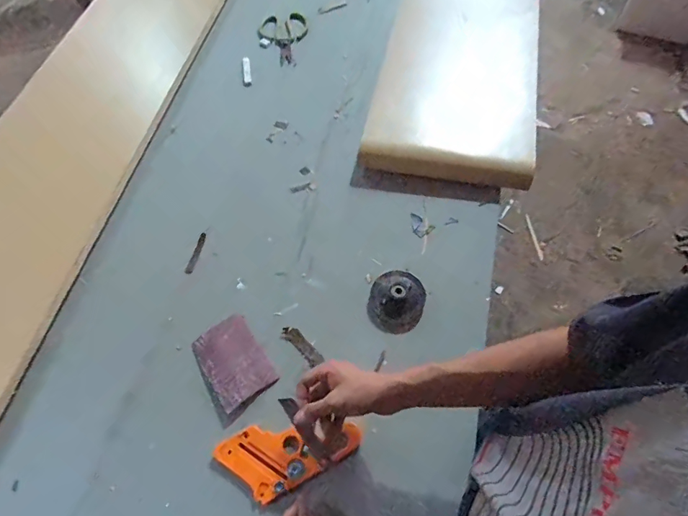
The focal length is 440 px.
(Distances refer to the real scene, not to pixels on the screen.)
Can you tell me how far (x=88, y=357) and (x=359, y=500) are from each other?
1.444 ft

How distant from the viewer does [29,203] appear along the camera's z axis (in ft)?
3.291

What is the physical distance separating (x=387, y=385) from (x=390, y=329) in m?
0.164

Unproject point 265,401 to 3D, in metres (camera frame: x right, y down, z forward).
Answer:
(-0.112, 0.205, 0.624)

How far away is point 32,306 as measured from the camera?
1.001 metres

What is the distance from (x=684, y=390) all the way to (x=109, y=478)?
0.640 meters

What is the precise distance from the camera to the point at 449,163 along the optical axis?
74.9cm

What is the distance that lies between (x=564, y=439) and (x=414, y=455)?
0.883 ft

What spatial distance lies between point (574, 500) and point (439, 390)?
0.185 m

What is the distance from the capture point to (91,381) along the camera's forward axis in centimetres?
63.5

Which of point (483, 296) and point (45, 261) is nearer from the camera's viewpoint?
point (483, 296)

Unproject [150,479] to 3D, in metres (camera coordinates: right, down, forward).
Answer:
(-0.259, 0.298, 0.585)

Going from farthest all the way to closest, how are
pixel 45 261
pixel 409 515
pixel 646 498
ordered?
pixel 45 261 > pixel 409 515 > pixel 646 498

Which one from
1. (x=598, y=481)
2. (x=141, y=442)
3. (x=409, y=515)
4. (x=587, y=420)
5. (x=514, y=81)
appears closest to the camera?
(x=598, y=481)

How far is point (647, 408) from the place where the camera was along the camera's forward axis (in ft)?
0.871

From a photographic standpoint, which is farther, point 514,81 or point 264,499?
point 514,81

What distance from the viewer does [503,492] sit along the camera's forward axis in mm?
378

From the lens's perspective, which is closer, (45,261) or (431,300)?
(431,300)

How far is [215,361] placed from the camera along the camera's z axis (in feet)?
2.052

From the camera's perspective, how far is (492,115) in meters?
1.447

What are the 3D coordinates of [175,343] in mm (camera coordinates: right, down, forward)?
(-259, 131, 670)

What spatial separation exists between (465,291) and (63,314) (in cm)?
62.2

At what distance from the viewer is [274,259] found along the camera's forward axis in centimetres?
71.3
